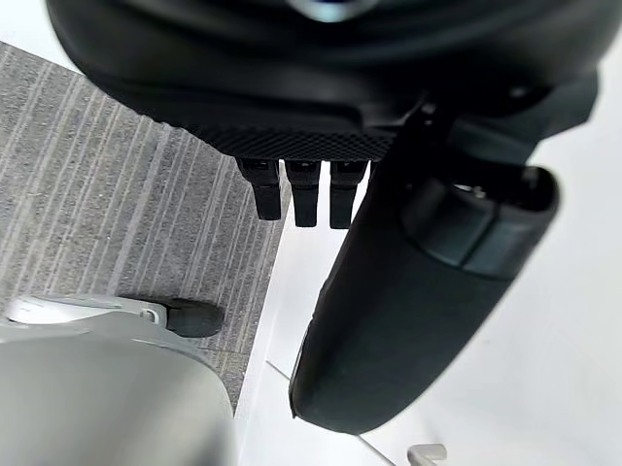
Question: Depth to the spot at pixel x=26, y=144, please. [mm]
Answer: 474 mm

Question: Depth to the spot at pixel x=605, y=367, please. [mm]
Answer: 143 mm

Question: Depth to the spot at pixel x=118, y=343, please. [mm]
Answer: 141 mm

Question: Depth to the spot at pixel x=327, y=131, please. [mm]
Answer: 59 mm

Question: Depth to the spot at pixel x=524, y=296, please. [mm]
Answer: 185 mm

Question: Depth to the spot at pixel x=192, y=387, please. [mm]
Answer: 140 mm

